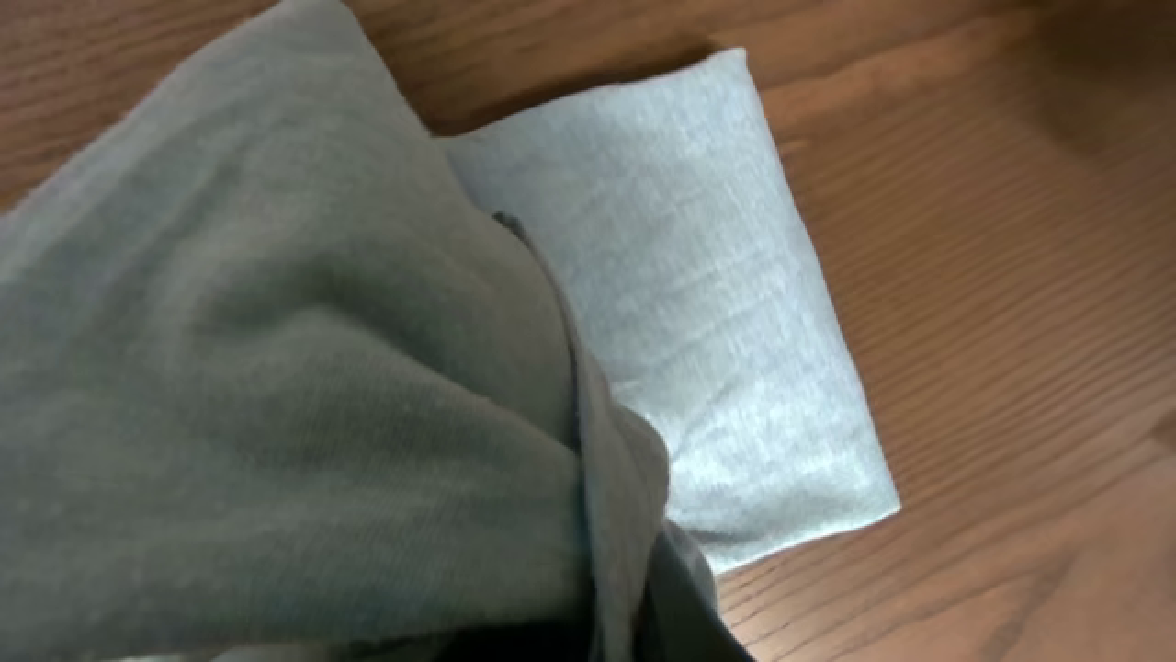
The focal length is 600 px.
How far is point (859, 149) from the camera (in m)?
0.221
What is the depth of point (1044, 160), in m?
0.233
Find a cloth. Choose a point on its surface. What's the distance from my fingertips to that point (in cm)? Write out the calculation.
Where the fingertips would meet: at (586, 543), depth ≈ 9.5 cm
Cloth: at (634, 173), depth ≈ 20.4 cm
Forward = object depth - fingertip depth = 20.4 - 9.5 = 10.9 cm
Right of the fingertips ≈ 1.5 cm
Down from the fingertips ≈ -8.8 cm
Total distance = sqrt(forward^2 + right^2 + down^2) = sqrt(10.9^2 + 1.5^2 + (-8.8)^2) = 14.1 cm
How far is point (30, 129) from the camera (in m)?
0.180
